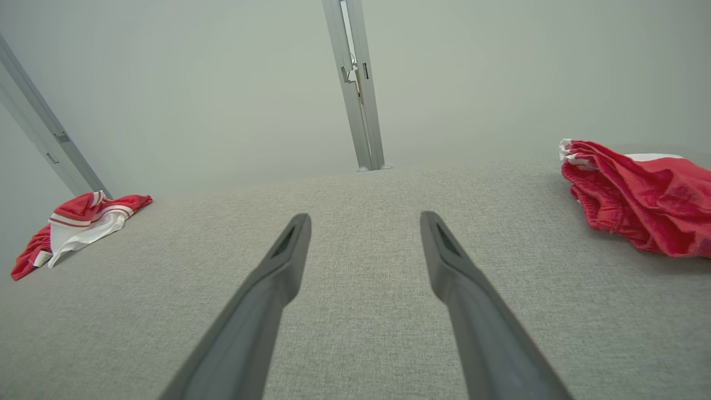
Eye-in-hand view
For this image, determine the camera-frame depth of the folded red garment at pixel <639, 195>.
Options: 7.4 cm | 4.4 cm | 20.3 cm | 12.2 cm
20.3 cm
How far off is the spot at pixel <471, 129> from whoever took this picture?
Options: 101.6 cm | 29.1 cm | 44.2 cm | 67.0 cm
67.0 cm
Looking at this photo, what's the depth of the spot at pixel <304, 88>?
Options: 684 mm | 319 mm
684 mm
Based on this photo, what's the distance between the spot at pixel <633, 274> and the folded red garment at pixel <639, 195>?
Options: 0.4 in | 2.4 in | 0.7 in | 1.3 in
2.4 in
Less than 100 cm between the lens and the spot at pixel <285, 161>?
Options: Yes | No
Yes
